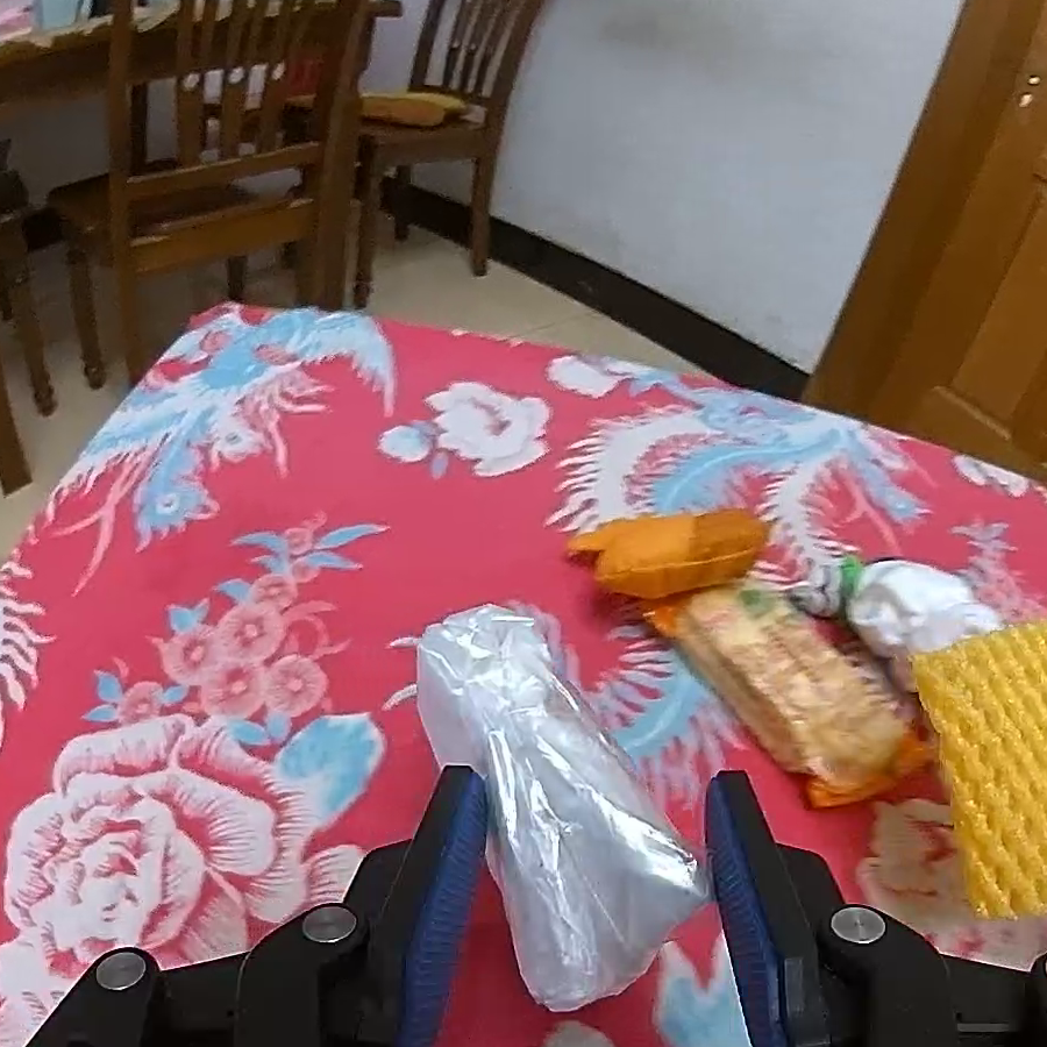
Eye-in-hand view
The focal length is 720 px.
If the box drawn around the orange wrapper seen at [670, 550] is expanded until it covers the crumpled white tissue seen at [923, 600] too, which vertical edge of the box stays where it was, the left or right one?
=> Left
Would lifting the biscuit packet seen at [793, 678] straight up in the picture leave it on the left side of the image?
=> No
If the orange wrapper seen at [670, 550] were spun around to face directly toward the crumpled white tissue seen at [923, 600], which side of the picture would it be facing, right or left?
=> Right
